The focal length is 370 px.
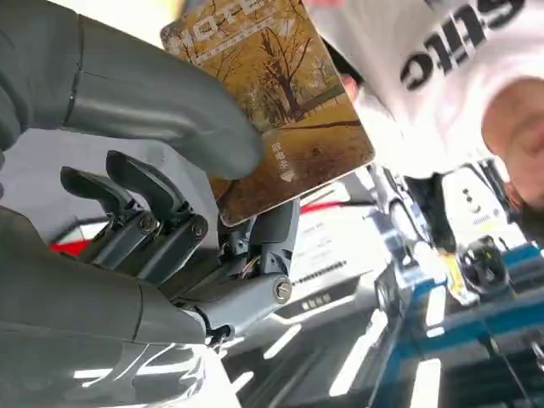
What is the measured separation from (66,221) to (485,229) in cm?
299.7

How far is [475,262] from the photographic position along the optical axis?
6.383ft

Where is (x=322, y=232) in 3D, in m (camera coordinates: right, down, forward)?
(1.061, 0.604, 7.821)

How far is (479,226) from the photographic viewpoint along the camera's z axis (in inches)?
71.79

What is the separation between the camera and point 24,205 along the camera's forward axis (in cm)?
239.3

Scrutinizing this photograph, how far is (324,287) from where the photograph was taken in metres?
7.75

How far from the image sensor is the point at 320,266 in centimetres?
779.7

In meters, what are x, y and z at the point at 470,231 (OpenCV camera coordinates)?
(0.968, 0.136, 1.825)

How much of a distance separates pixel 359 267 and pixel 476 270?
18.944 feet

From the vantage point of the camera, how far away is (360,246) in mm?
7622

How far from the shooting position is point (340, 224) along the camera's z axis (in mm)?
7750

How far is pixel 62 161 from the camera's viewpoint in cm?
215.5

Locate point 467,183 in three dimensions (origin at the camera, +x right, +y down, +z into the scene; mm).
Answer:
(955, -101, 1825)

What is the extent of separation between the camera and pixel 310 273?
784.0 centimetres

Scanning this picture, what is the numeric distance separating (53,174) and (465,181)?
235.1cm
